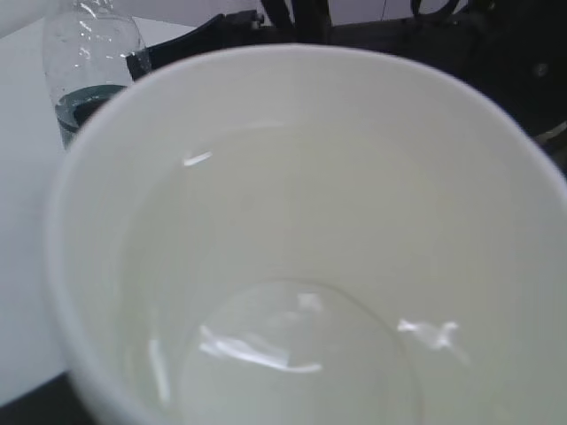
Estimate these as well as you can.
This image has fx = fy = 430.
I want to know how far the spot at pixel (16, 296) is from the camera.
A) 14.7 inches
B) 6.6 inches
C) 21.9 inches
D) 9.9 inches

D

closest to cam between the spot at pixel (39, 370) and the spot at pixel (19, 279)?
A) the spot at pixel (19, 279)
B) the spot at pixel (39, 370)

B

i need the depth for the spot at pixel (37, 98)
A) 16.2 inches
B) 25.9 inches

A

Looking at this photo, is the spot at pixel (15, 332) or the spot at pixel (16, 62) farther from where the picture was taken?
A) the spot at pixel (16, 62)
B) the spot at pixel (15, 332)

A

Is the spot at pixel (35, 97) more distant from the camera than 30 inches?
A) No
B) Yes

A

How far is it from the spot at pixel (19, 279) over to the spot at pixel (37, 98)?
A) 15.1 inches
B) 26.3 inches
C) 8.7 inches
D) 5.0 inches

C

